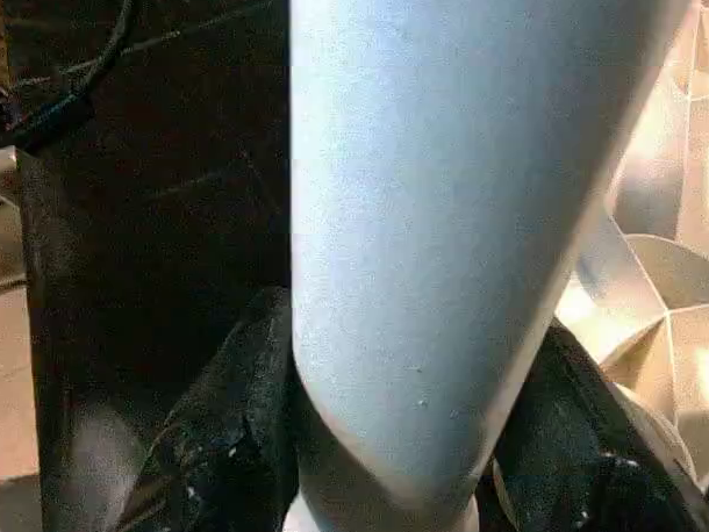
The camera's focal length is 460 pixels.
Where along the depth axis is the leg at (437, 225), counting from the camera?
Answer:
5.4 cm
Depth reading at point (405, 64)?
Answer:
4.7 cm
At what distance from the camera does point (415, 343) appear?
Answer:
6.3 cm
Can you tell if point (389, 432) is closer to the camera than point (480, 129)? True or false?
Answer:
False
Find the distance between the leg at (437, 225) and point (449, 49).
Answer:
1.9 cm
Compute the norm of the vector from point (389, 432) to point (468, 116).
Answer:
4.9 cm
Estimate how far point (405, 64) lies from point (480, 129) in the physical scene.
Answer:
1.0 cm
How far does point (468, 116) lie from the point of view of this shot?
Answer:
4.8 cm
